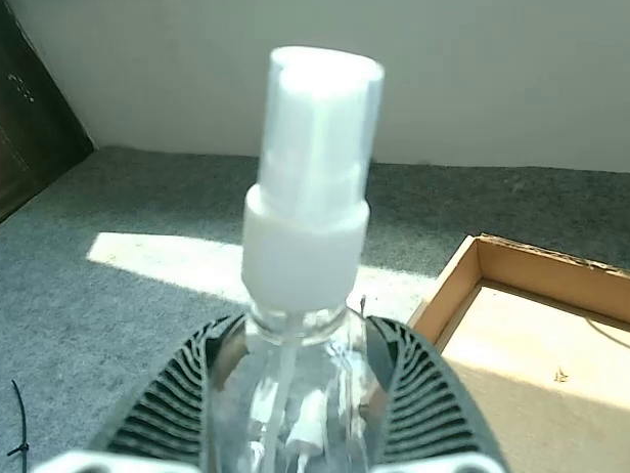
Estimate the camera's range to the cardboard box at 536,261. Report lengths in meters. Roughly 0.312 metres.
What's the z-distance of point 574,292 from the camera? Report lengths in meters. That's 0.308 metres.
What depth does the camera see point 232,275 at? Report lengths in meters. 0.428 metres.
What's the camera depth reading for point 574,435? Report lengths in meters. 0.254 metres or so.
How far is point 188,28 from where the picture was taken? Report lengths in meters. 0.501 metres from the camera.
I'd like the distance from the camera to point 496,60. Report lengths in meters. Its depth is about 0.381 metres.
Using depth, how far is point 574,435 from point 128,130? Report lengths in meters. approx 0.643 metres
